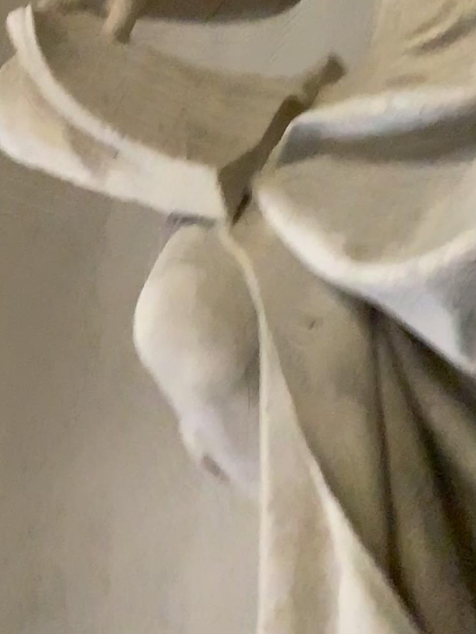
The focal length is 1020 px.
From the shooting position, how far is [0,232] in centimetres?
262

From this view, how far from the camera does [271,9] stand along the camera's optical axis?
2.09m

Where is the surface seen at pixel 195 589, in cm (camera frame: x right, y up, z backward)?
(-10, -65, -252)

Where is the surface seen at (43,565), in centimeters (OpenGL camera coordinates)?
(-47, -60, -251)

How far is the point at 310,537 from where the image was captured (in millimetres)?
1250

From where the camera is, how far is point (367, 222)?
120cm

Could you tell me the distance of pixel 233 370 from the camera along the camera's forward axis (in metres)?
1.35

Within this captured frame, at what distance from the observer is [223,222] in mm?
1381

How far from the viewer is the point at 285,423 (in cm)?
126

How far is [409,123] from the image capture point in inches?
48.5

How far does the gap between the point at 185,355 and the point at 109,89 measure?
452mm

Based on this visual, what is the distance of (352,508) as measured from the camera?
119 cm

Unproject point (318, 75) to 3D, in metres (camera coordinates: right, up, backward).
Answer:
(0.13, 0.40, -1.65)
